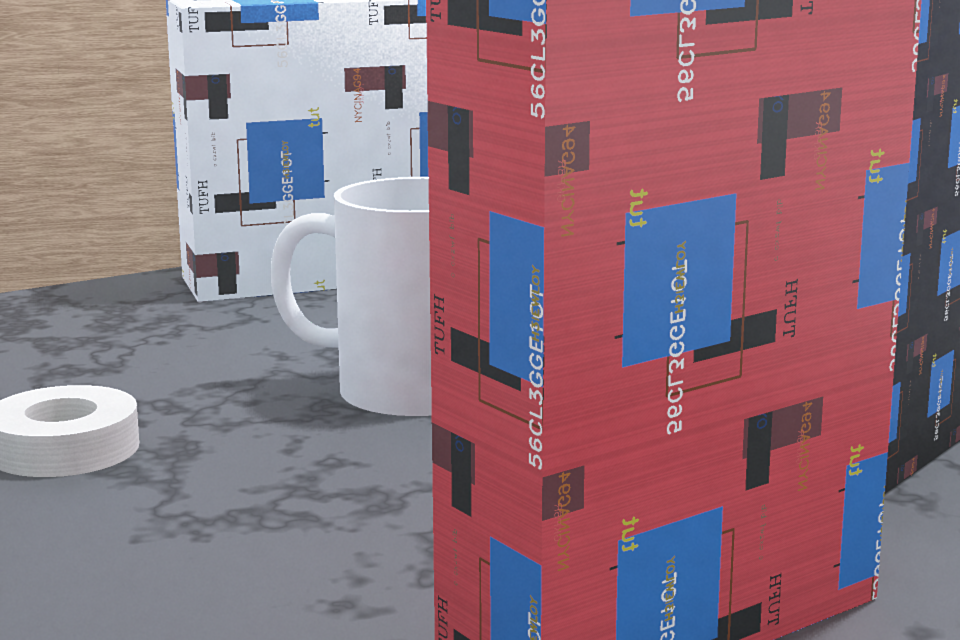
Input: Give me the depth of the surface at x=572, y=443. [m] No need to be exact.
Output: 0.47
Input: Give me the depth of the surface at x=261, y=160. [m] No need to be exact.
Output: 0.94
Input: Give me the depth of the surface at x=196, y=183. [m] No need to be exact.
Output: 0.93
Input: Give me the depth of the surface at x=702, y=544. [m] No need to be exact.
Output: 0.51
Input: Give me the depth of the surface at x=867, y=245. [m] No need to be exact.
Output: 0.53
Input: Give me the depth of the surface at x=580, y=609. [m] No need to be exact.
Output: 0.49
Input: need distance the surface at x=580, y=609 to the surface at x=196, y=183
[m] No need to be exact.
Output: 0.51
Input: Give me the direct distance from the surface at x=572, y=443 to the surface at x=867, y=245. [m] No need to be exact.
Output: 0.13
